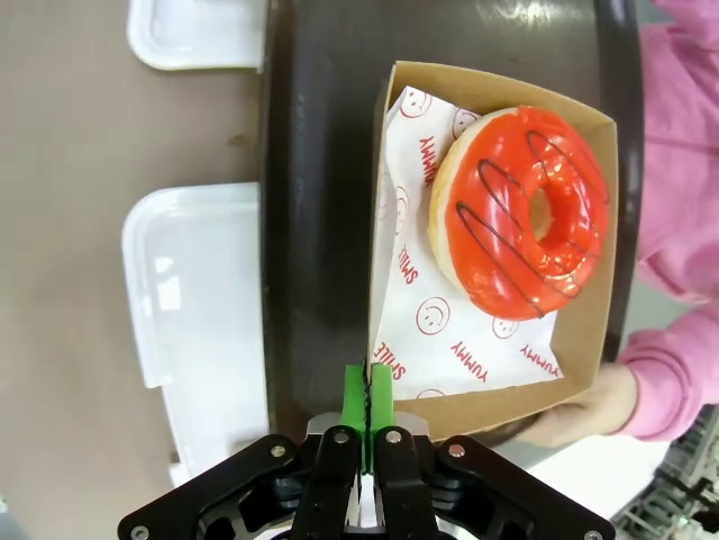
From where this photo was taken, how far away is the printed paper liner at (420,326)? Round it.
0.17 m.

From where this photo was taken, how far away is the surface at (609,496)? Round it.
1.04 m.

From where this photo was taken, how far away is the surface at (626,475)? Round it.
1.05 m.

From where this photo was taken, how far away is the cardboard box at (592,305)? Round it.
0.19 m.

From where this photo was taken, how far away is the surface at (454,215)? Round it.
0.14 m.

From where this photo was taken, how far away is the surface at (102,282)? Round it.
0.33 m.

